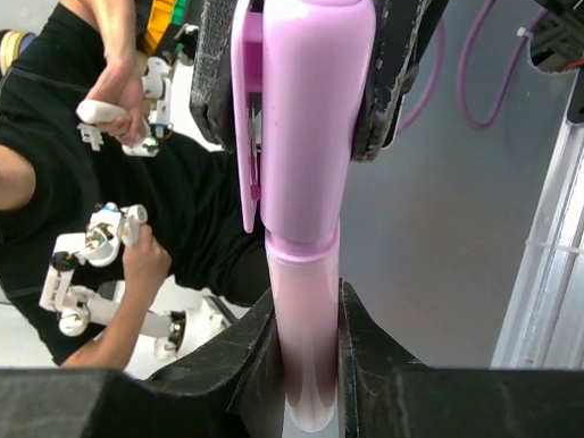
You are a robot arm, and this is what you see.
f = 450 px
From the camera's point of view, is the surface at x=230, y=311 or the surface at x=324, y=123 farther away? Tell me briefly.
Answer: Farther: the surface at x=230, y=311
Give an estimate of the distance between the surface at x=514, y=297 and the surface at x=249, y=304. Tell me briefly.
Answer: The distance is about 0.736 metres.
The surface at x=181, y=31 is how far from the camera? Tell me briefly.
Answer: 1.092 metres, roughly.
distance camera the surface at x=514, y=297
Tell me briefly.
Answer: It's about 0.381 metres away.
From the camera, how far is the surface at x=249, y=304? Tell me briefly.
Answer: 1.042 metres.
Now find how far the surface at x=324, y=123 is from the surface at x=230, y=311. Tell me briefly.
Answer: ~1.029 metres
What's the distance from my viewpoint to the surface at x=365, y=2? Tell me briefly.
Answer: The depth is 0.062 metres.
Let me know the depth of the surface at x=548, y=298. Tell me briefly.
Answer: Roughly 0.351 metres.
